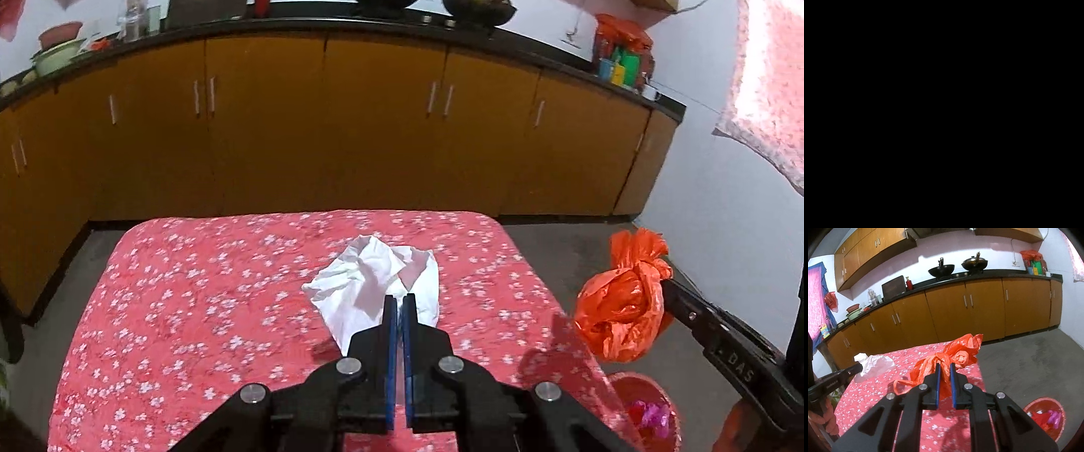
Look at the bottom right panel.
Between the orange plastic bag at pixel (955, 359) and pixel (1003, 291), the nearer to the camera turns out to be the orange plastic bag at pixel (955, 359).
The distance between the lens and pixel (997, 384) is 70.3 centimetres.
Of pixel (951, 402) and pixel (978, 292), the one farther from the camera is pixel (978, 292).
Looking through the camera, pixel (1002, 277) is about 76.9 centimetres away.
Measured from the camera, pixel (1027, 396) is 50.4 centimetres away.
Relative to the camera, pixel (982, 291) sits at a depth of 86.3 centimetres.
